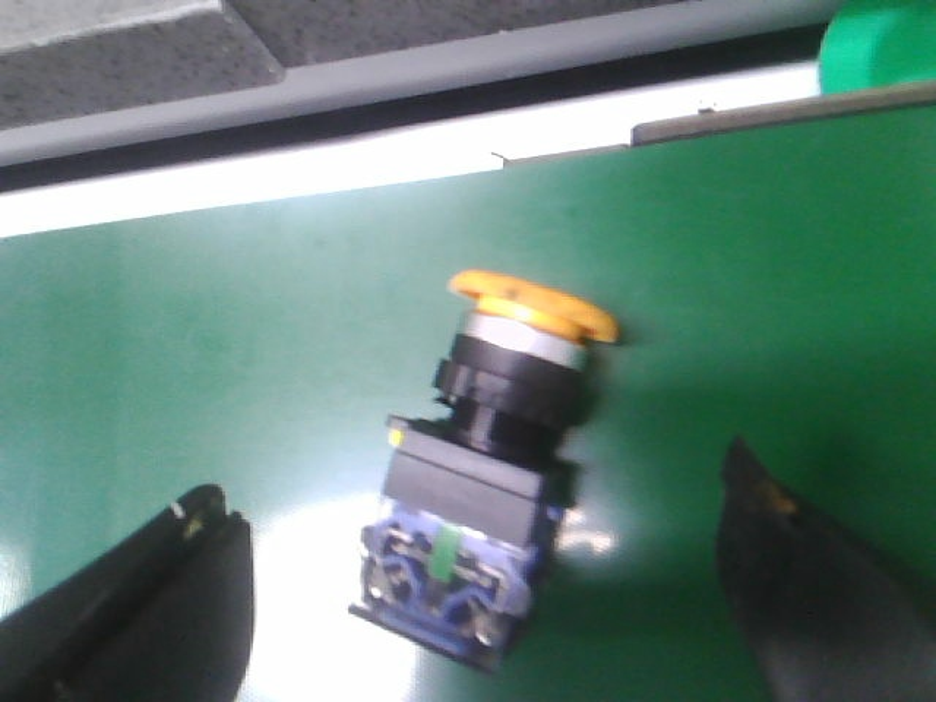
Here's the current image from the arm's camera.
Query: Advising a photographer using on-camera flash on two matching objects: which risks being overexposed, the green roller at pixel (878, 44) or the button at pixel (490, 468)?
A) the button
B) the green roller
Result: A)
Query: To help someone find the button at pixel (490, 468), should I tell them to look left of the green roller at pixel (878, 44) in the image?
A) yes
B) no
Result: A)
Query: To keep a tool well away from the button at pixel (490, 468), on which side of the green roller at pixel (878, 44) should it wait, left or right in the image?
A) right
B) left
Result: A)
